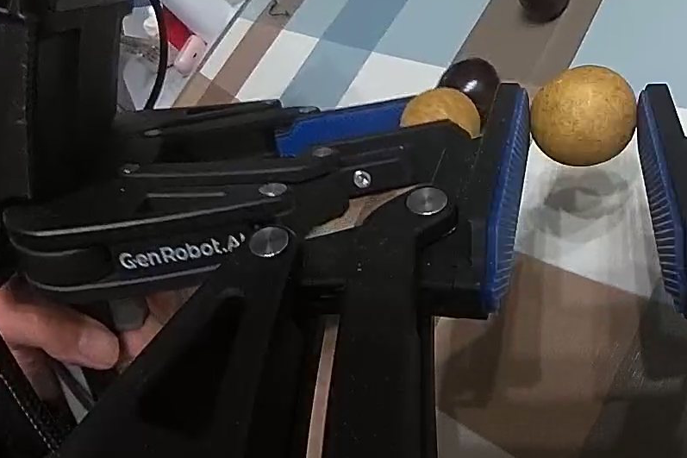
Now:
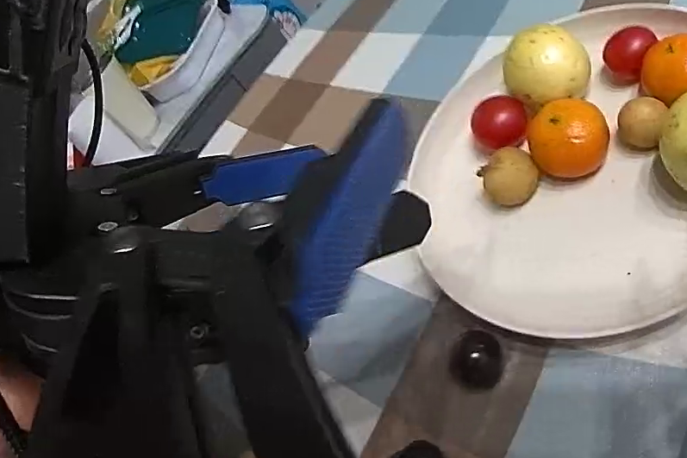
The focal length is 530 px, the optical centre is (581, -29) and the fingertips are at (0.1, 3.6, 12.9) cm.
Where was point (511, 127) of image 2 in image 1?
out of view
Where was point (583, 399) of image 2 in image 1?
[646, 5]
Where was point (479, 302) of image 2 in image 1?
out of view
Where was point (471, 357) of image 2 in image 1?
out of view
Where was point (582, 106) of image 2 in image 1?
out of view
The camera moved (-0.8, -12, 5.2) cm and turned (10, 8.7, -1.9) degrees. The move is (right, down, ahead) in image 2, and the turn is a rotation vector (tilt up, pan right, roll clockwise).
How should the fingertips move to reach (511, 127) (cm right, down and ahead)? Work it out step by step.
In image 1: out of view, so can't triangulate
Estimated depth ≈ 27.4 cm
Right of the camera ≈ -3.7 cm
Down from the camera ≈ 8.3 cm
Offset = (right, down, depth) − fingertips = (-3.7, 8.3, 27.4) − (0.1, 3.6, 12.9) = (-3.8, 4.7, 14.5) cm
Between the fingers? no
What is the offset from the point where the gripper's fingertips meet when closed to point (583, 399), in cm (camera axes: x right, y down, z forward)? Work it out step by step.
In image 1: (646, 5)
Lens distortion: too large to triangulate
Estimated depth ≈ 16.3 cm
Right of the camera ≈ 0.1 cm
Down from the camera ≈ 17.4 cm
Offset = (right, down, depth) − fingertips = (0.1, 17.4, 16.3) − (0.1, 3.6, 12.9) = (0.0, 13.8, 3.4) cm
Between the fingers? no
